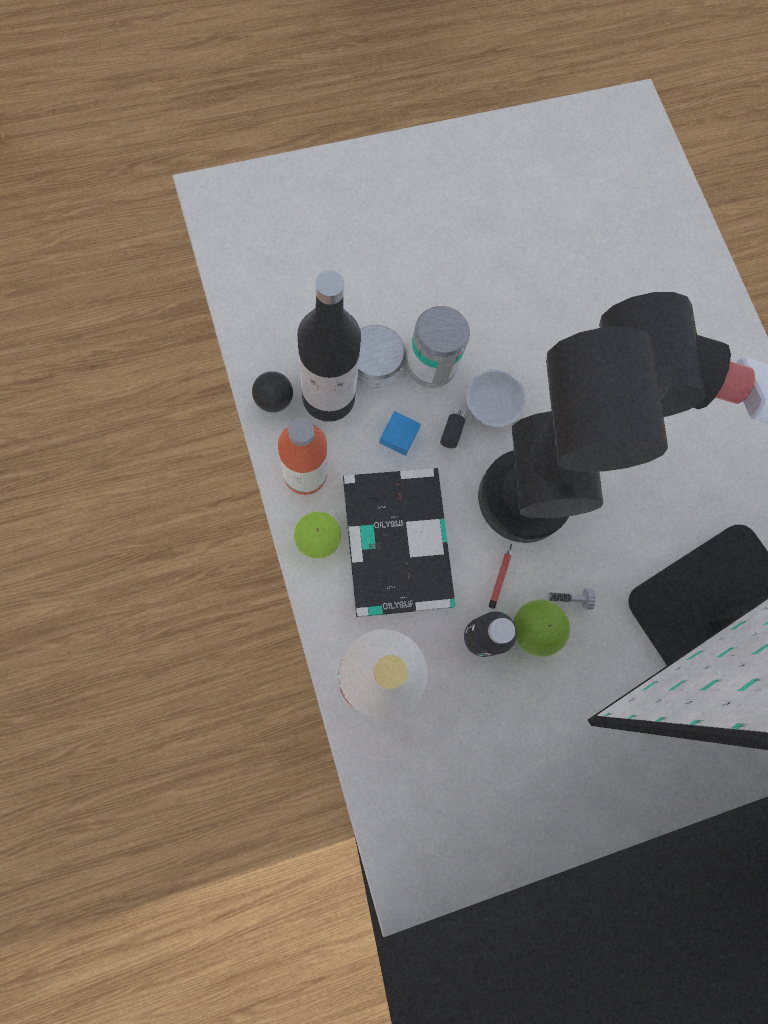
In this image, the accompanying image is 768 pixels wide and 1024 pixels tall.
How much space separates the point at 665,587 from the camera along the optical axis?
1.00m

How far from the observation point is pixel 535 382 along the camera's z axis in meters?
1.07

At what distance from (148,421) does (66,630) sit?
1.740ft

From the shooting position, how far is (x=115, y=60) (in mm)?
2026

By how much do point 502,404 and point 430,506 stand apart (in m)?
0.19

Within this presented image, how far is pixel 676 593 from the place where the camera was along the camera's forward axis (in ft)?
3.29

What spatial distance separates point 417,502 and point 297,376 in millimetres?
254

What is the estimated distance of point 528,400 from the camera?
3.494ft

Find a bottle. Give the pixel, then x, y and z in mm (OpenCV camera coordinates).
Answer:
(303, 456), at (-97, -67, 870)

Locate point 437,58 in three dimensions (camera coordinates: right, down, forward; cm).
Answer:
(15.6, -132.2, 211.4)

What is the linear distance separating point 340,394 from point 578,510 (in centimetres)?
33.6

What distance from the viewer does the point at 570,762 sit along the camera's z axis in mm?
947

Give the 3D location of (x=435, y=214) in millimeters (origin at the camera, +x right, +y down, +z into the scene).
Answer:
(80, -463, 1128)

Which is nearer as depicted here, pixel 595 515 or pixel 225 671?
pixel 595 515

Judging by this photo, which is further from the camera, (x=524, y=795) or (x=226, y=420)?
(x=226, y=420)

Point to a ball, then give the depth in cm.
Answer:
(272,391), 97.9 cm

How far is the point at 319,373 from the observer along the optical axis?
0.88 metres

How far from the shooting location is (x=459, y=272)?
1107 millimetres

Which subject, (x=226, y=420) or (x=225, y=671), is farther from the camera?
(x=226, y=420)
